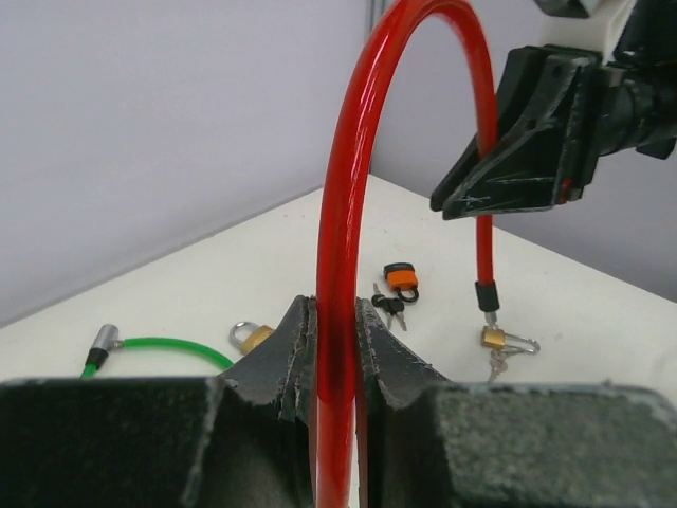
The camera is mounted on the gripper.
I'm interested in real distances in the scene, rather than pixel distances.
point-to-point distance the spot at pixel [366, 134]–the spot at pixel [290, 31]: 688 mm.
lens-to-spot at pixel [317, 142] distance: 869 mm.
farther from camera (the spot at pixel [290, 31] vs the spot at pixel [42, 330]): The spot at pixel [290, 31].
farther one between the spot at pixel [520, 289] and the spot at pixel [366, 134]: The spot at pixel [520, 289].
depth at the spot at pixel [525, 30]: 658 mm.
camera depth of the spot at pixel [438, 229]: 770 mm.
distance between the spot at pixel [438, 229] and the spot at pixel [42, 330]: 637 mm.
